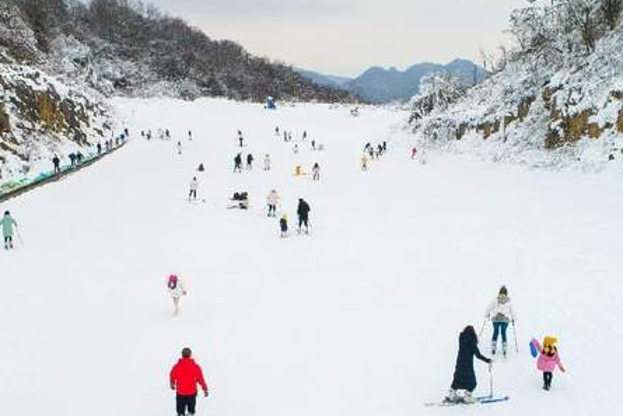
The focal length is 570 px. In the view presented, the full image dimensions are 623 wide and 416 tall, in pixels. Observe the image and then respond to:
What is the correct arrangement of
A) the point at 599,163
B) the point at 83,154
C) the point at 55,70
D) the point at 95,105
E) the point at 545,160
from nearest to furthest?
the point at 599,163
the point at 545,160
the point at 83,154
the point at 95,105
the point at 55,70

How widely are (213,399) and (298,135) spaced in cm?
5578

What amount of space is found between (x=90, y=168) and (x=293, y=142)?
24.7 metres

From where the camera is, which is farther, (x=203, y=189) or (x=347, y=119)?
(x=347, y=119)

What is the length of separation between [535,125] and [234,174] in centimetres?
1846

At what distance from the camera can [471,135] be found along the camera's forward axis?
41010 mm

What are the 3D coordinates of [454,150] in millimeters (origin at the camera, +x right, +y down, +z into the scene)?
(10095, -4058, 40858)

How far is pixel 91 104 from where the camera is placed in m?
53.9

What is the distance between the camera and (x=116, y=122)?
59.7m

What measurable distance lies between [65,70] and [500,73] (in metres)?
54.3

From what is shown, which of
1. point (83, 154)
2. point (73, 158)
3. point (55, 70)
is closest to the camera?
point (73, 158)

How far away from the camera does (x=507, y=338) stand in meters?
11.1

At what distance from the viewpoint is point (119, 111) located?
237 ft

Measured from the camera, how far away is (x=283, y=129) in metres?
67.3

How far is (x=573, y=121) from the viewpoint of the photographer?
28232 mm

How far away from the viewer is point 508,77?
45.8 meters

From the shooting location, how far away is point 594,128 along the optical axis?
1034 inches

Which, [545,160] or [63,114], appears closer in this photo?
[545,160]

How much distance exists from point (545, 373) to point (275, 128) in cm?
5996

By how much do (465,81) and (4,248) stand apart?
211 feet

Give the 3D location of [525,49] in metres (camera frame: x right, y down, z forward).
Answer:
(17.00, -12.56, 46.01)

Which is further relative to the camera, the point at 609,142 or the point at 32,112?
the point at 32,112

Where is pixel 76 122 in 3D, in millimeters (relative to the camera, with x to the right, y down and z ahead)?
(-18703, -6780, 45534)
